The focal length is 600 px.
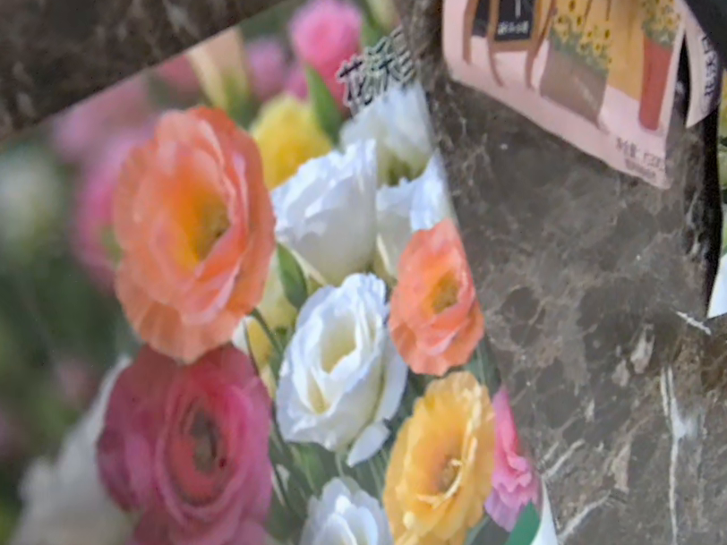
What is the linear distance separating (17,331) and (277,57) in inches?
2.37

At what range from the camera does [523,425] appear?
0.566 feet

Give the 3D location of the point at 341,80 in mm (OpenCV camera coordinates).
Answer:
(-5, -33, 113)

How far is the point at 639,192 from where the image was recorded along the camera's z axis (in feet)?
0.694

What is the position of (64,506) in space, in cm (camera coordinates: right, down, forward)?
(-4.0, 3.0, 7.5)

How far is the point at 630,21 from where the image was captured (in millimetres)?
193

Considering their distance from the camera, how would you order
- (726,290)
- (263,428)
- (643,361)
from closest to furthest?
(263,428) < (643,361) < (726,290)

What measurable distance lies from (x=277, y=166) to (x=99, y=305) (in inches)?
1.50

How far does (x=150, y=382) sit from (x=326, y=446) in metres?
0.037

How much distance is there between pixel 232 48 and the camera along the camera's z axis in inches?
3.78

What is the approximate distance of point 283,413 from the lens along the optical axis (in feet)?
0.334

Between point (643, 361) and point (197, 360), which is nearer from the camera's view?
point (197, 360)

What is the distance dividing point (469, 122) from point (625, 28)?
70 millimetres

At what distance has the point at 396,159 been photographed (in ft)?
0.401

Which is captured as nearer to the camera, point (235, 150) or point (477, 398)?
point (235, 150)

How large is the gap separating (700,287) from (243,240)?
204 mm

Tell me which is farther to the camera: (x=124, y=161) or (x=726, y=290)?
(x=726, y=290)

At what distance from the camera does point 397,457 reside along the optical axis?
0.397ft

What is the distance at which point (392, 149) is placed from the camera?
0.399ft

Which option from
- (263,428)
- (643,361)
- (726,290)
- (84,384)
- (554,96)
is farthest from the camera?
(726,290)

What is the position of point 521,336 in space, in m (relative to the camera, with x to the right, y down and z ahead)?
(0.039, 0.016, 0.170)

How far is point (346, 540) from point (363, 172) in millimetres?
63

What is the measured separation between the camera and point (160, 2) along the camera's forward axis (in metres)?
0.093
